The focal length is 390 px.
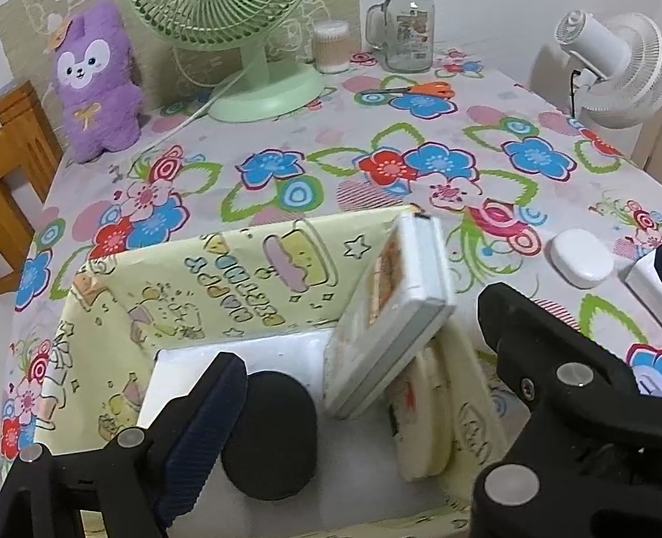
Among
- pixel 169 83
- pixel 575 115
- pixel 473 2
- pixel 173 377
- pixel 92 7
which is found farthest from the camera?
pixel 575 115

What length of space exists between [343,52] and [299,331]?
0.478 metres

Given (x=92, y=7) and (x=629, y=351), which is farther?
(x=92, y=7)

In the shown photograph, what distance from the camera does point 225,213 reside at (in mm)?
358

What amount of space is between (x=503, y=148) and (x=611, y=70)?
51.4cm

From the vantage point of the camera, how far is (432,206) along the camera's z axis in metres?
0.327

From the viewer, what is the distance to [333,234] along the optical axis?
0.646 feet

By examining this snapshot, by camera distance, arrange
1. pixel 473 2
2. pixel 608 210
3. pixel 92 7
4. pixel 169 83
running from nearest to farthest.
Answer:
pixel 608 210
pixel 92 7
pixel 169 83
pixel 473 2

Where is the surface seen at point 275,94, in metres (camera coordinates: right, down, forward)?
(-0.078, -0.228, 0.480)

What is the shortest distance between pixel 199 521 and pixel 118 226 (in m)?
0.305

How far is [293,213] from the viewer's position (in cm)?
34.2

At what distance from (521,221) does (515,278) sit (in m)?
0.063

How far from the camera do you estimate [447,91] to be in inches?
19.02

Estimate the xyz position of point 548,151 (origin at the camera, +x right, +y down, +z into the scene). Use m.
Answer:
(0.238, -0.130, 0.373)

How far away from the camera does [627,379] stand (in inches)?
2.23

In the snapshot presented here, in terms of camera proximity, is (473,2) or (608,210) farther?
(473,2)

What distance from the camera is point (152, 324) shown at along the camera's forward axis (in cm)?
23.1

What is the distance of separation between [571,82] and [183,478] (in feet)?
2.858

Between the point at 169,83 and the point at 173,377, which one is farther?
the point at 169,83

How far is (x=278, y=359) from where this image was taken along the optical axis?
24.5 cm

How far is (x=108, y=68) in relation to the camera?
1.380ft

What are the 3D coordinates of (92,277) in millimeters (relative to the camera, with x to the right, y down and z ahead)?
(-138, 7, 196)

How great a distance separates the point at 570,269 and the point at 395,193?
0.535 feet
